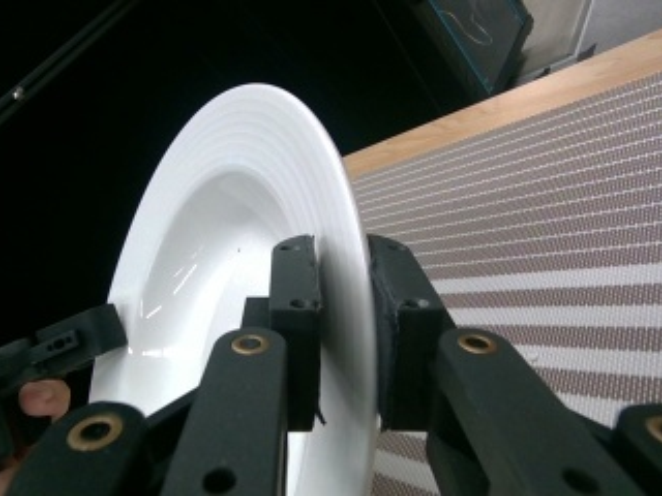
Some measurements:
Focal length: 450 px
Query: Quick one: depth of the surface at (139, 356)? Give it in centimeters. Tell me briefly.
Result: That's 21.9cm.
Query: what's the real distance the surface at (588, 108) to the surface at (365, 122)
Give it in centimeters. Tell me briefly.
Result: I'd say 122.1cm.
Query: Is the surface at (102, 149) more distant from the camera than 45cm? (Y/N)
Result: Y
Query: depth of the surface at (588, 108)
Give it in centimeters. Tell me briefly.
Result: About 31.5cm.
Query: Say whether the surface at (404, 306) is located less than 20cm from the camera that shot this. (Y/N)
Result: Y
